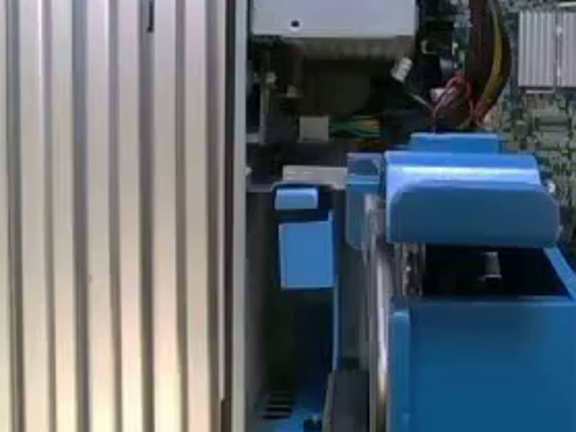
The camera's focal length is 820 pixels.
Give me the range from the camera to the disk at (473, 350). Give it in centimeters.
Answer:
9.3 cm, roughly.
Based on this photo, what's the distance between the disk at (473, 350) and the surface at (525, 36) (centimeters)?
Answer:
It comes to 37.5 cm.
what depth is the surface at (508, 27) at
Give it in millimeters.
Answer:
436 mm, roughly.
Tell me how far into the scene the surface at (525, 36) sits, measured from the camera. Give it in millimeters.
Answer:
Maybe 433 mm.
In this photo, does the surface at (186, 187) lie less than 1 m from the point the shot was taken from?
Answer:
yes
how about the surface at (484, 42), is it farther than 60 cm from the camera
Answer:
no
